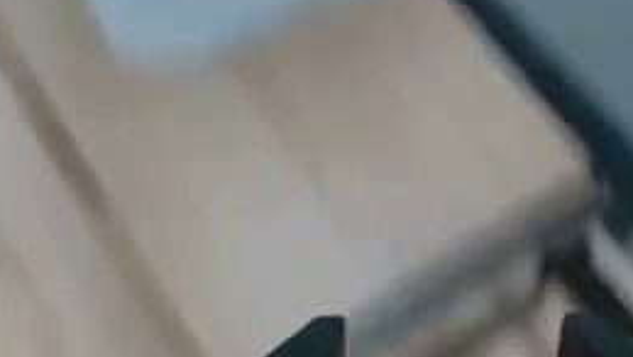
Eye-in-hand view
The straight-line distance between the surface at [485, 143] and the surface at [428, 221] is 4.9 centimetres.
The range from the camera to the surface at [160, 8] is 34.6 centimetres.
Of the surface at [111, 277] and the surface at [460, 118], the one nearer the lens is the surface at [460, 118].
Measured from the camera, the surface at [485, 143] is 35.7 centimetres away.
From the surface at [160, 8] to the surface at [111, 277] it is 20.4 centimetres.
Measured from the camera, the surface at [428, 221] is 33.7 centimetres away.
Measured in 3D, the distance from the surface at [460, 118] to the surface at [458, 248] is 6.6 centimetres.
